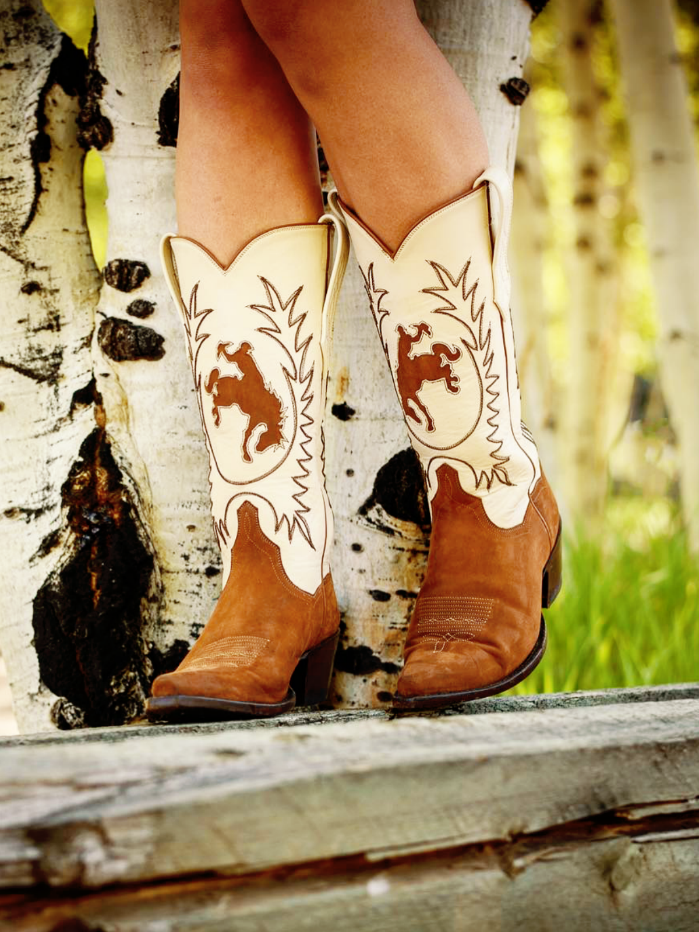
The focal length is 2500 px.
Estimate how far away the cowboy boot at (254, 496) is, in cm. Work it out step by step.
Endpoints: (257, 236), (244, 715)
Physical size ≈ 33.4 cm
Apparent size = √((257 − 244)² + (715 − 236)²) = 479 px
Depth = focal length × physical size ÷ apparent size = 2500 × 33.4 ÷ 479 = 174.3 cm
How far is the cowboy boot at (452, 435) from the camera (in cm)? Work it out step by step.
Endpoints: (431, 213), (489, 695)
Physical size ≈ 33.7 cm
Apparent size = √((489 − 431)² + (695 − 213)²) = 485 px
Depth = focal length × physical size ÷ apparent size = 2500 × 33.7 ÷ 485 = 173.7 cm
